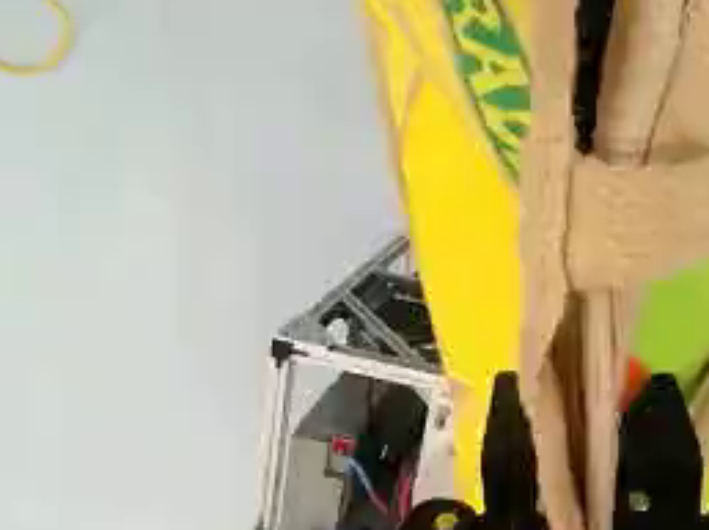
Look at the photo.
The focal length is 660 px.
What's the range from the camera to pixel column 28, row 492, in m? No need to be exact. Answer: Estimated at 1.8 metres.
Pixel column 39, row 358 closer than 0.9 metres to the lens? Return a boolean. Answer: false
Would you say pixel column 567, row 484 sits under 0.095 metres away from the camera? Return a boolean. Answer: false
distance from camera to pixel column 353, row 314, in m? No need to be exact. Answer: 0.8 metres.
How far apart are pixel column 64, row 155 and pixel column 28, row 492 in real space, point to point, in m? No need to be exact. Answer: That's roughly 0.8 metres.
the depth at pixel column 64, row 155, in m? No need to be exact. Answer: 1.5 metres.
